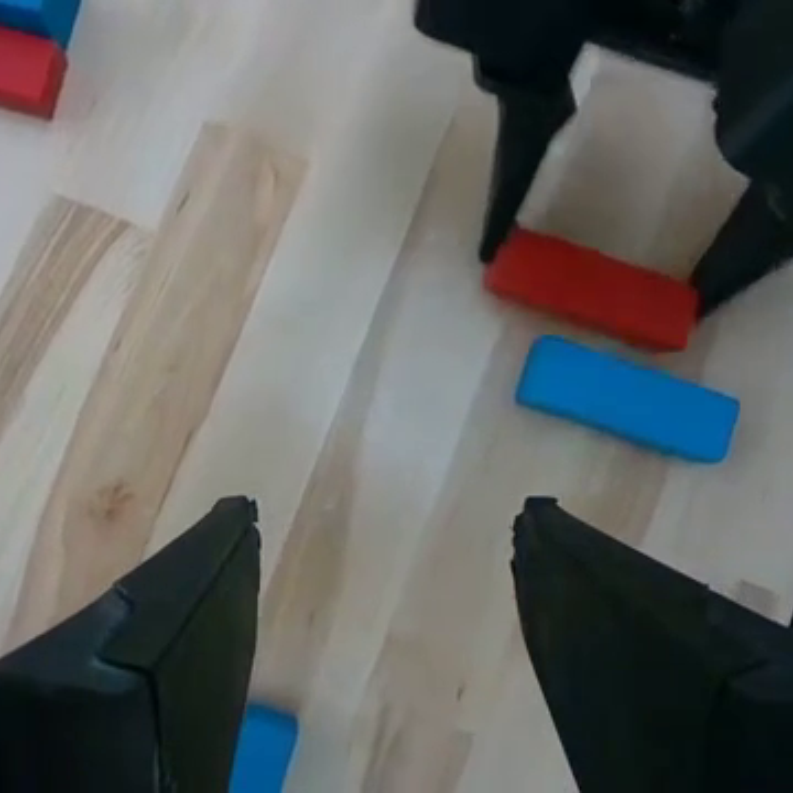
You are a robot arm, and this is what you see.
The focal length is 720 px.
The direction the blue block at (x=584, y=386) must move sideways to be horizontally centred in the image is left.
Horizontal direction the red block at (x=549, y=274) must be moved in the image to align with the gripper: left.
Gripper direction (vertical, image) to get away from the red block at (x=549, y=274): down.
